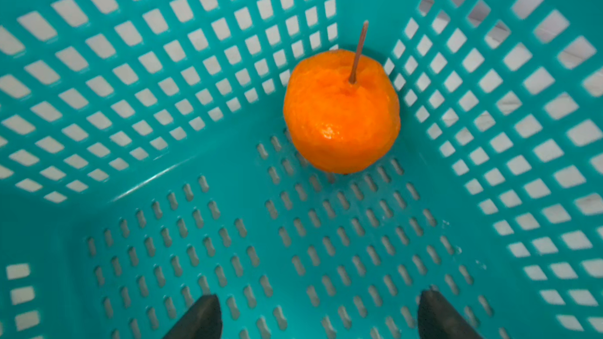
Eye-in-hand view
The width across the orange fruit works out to two inches.
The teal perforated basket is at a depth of four inches.
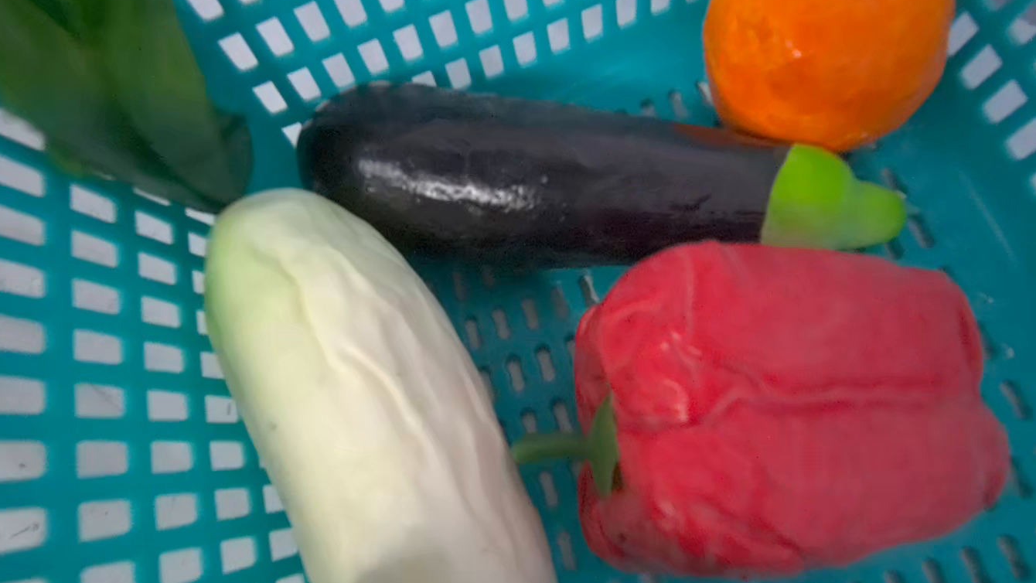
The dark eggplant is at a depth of five inches.
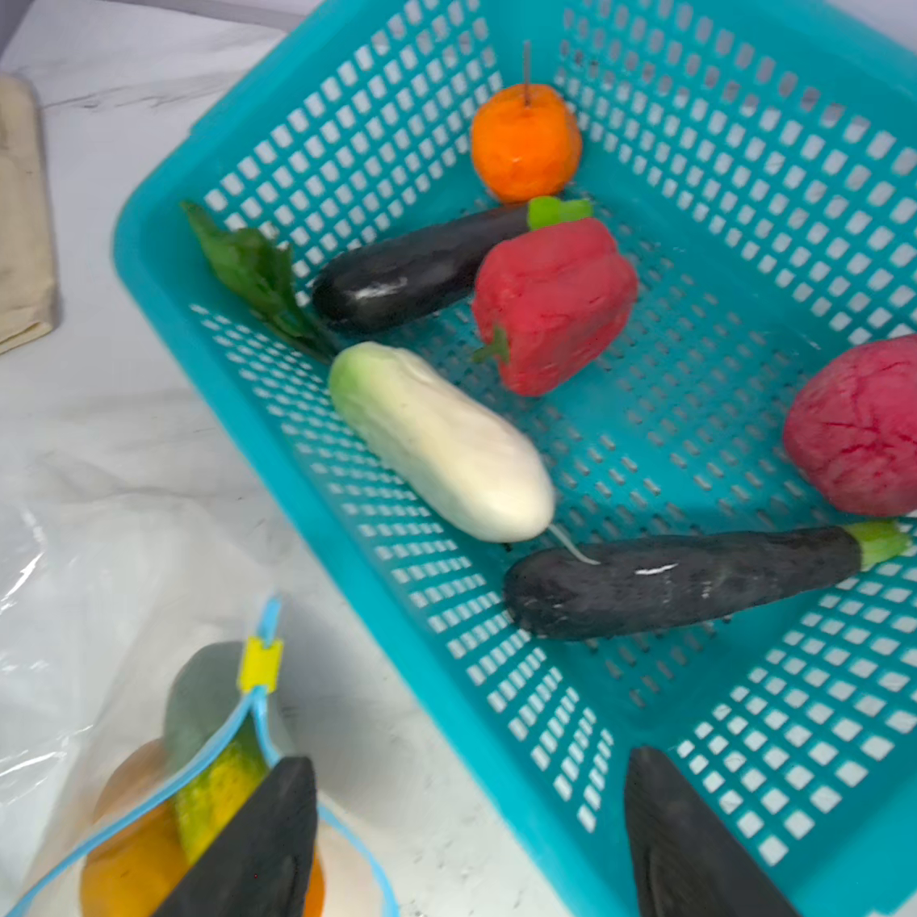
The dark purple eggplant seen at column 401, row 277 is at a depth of eleven inches.
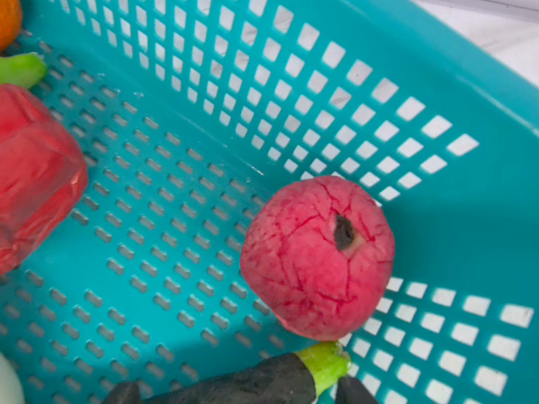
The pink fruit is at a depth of five inches.
